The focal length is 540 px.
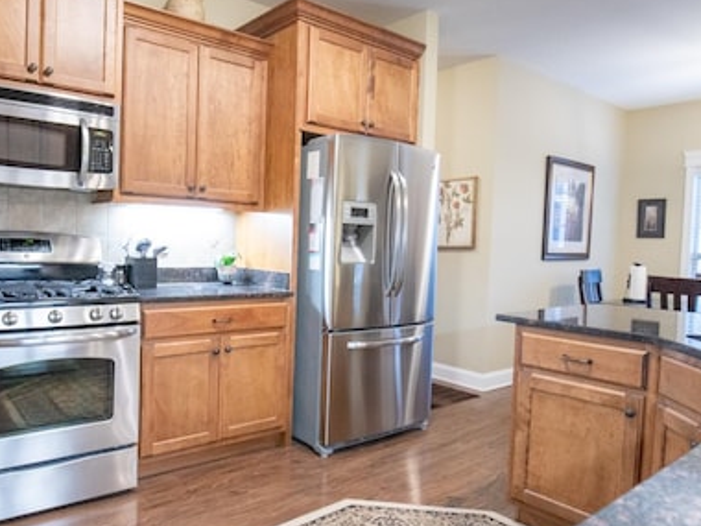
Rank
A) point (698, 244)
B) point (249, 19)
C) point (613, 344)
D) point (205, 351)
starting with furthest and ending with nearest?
1. point (698, 244)
2. point (249, 19)
3. point (205, 351)
4. point (613, 344)

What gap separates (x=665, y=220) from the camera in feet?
20.4

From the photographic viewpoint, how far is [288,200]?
3120 millimetres

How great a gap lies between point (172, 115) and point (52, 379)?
1.50 m

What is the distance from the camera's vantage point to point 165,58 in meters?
2.82

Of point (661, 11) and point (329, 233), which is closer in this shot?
point (329, 233)

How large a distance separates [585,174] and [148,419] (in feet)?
16.0

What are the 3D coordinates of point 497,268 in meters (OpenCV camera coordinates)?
(1.19, 0.05, 4.77)

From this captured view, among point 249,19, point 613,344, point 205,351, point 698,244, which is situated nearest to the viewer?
point 613,344

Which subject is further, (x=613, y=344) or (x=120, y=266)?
(x=120, y=266)

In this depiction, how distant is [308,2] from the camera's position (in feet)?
9.99

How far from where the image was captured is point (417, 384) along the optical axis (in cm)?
349

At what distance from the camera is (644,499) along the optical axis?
0.68m

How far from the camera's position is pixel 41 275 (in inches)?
102

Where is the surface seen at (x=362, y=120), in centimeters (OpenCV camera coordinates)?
(5, -88, 341)

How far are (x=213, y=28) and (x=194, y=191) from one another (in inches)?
36.0

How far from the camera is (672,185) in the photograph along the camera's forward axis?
20.2 feet

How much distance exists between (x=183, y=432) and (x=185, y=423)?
46 millimetres

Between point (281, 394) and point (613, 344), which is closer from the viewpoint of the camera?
point (613, 344)

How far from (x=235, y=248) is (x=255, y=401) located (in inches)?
41.3

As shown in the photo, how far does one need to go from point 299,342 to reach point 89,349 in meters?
1.24

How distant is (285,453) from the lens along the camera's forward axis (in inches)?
120

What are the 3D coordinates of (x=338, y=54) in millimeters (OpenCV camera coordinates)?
(-89, -1232, 3242)
